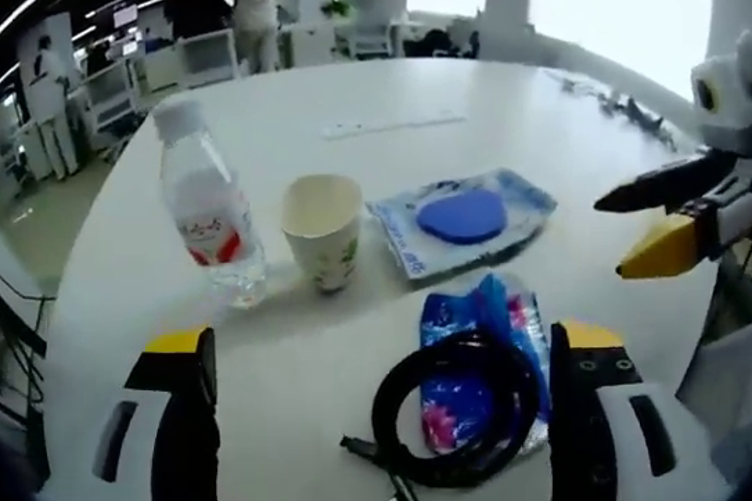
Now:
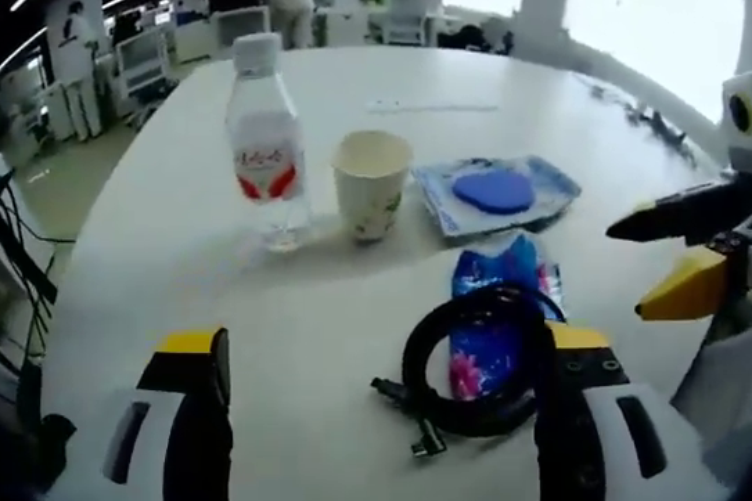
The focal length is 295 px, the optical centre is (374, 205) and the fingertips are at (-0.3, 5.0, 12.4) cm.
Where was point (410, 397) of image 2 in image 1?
[381, 453]
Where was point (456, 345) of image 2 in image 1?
[427, 395]
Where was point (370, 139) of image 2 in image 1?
[319, 183]
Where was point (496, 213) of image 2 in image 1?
[465, 244]
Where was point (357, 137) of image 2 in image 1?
[306, 182]
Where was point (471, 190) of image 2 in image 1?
[437, 220]
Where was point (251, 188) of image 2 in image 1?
[199, 256]
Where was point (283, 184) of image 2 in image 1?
[229, 250]
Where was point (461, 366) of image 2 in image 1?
[433, 416]
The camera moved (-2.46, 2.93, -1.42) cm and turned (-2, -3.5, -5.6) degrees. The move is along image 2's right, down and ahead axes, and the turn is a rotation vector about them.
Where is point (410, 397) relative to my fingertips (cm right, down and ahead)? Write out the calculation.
In image 1: (381, 453)
Lens distortion: too large to triangulate
Estimated depth ~ 14.8 cm
Right of the camera ~ 2.2 cm
Down from the camera ~ 11.5 cm
From the fingertips = (right, down, depth) - fingertips = (2.2, 11.5, 14.8) - (-0.3, 5.0, 12.4) = (2.5, 6.5, 2.4) cm
Would the fingertips close on that exact spot? no
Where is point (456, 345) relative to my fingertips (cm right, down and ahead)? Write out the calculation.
In image 1: (427, 395)
Lens distortion: too large to triangulate
Estimated depth ~ 18.8 cm
Right of the camera ~ 5.8 cm
Down from the camera ~ 10.0 cm
From the fingertips = (right, down, depth) - fingertips = (5.8, 10.0, 18.8) - (-0.3, 5.0, 12.4) = (6.1, 5.0, 6.4) cm
Would the fingertips close on that exact spot? no
